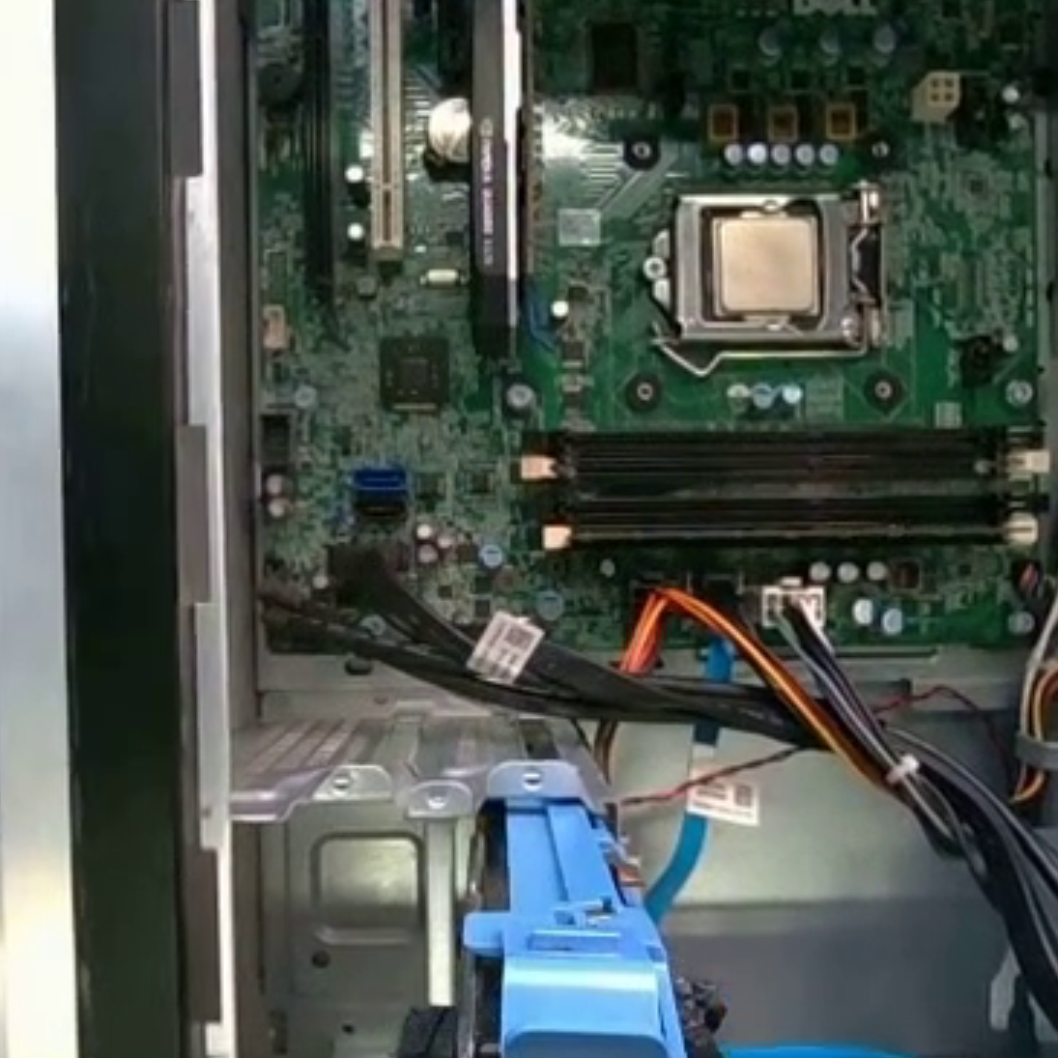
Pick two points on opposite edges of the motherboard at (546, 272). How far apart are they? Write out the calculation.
True span ≈ 24.2 cm
Endpoints: (259, 272), (1036, 272)
Span in the image = 1036 - 259 = 777 px
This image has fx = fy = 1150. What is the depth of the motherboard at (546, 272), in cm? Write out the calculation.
Distance = focal length · true span / span in the image = 1150 · 24.2 / 777 = 35.8 cm
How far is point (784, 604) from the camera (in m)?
0.336
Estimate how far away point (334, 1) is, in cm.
35.0
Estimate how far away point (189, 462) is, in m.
0.203
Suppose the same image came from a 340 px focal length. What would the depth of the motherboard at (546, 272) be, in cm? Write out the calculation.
Distance = focal length · true span / span in the image = 340 · 24.2 / 777 = 10.6 cm
